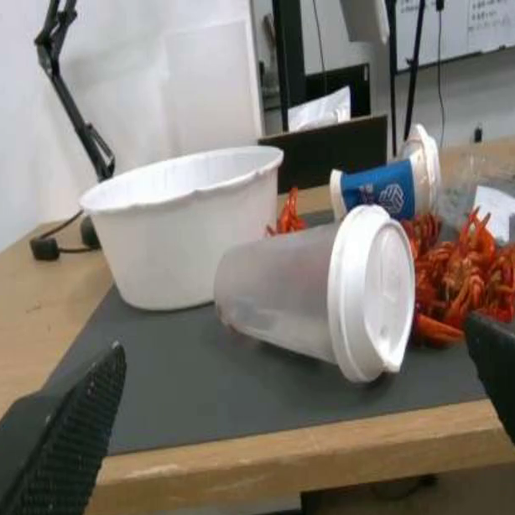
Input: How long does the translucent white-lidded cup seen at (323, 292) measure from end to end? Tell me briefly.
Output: The longest side of the translucent white-lidded cup seen at (323, 292) is approximately 133 millimeters.
